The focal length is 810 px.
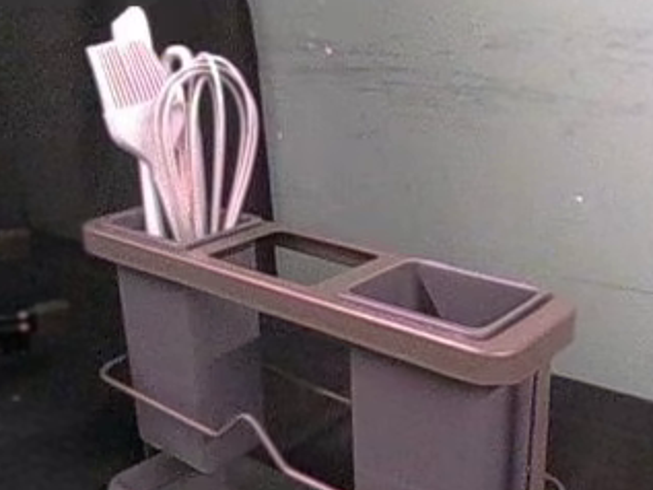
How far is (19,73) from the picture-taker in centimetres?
90.1

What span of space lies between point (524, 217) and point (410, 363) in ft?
2.023

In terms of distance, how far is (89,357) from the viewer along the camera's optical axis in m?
0.615

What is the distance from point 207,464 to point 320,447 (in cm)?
11.6

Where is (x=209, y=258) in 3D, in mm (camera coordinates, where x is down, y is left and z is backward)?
(6, 49, -343)

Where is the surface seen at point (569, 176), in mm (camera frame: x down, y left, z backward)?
(-71, -251, -828)

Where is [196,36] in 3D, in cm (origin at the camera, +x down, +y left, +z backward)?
(-25.2, 15.6, -98.1)

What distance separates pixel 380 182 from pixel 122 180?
12.41 inches

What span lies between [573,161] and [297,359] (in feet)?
1.284

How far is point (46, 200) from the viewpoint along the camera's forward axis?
0.958 meters

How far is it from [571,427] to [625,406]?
0.153 ft

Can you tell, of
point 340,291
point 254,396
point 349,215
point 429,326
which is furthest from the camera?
point 349,215

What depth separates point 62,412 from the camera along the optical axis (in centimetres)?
54.0

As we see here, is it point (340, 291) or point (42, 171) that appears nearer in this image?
point (340, 291)

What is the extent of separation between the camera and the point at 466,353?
10.25 inches

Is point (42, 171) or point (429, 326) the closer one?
point (429, 326)

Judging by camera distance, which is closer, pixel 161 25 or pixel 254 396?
pixel 254 396

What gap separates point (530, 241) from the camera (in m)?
0.879

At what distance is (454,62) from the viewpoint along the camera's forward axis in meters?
0.869

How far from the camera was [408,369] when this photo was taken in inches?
11.48

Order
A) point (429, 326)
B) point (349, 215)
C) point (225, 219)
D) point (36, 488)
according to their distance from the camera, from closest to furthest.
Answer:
point (429, 326)
point (225, 219)
point (36, 488)
point (349, 215)

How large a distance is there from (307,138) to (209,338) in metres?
0.669

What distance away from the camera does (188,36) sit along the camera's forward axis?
0.978 m
